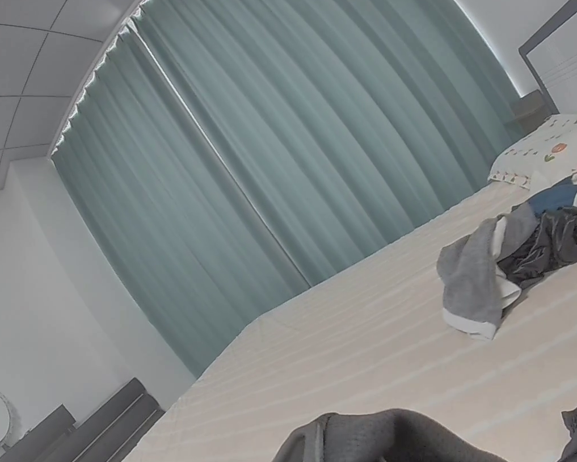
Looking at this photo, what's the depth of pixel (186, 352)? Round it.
About 262 centimetres.
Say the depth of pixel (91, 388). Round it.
About 206 centimetres.
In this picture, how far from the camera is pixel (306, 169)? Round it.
About 181 centimetres.
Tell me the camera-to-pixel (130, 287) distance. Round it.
About 266 centimetres.
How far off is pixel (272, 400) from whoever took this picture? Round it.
About 63 centimetres.
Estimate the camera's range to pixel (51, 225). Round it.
About 238 centimetres.
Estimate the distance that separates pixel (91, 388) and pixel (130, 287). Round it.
About 100 centimetres.
